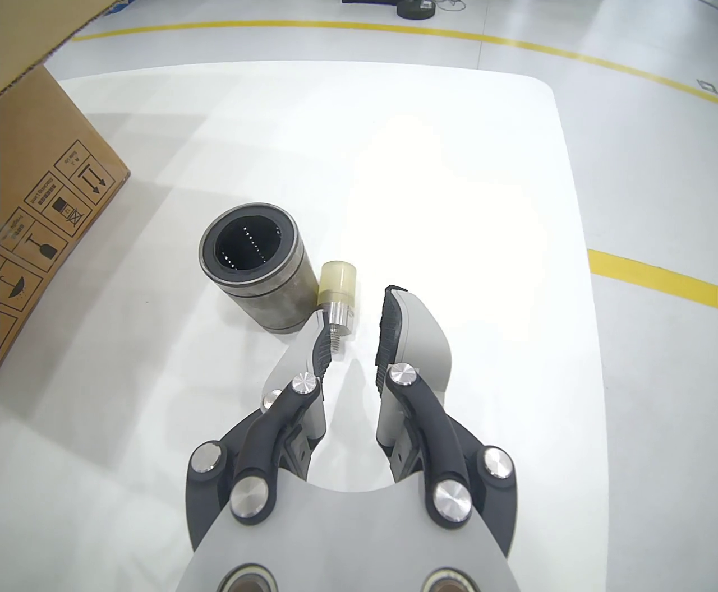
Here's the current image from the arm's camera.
What distance separates the small stud seen at (336, 297) from the camera? No need to be exact. Answer: about 172 millimeters
The point at (625, 112) closer than the point at (192, 86)? Reply YES or NO. Answer: NO
I'm trying to figure out if the point at (78, 282) or the point at (65, 512) is closer to the camera. Which? Answer: the point at (65, 512)
So how far away from us is the point at (651, 170) in this picture? No need to be exact. Answer: about 1056 millimeters
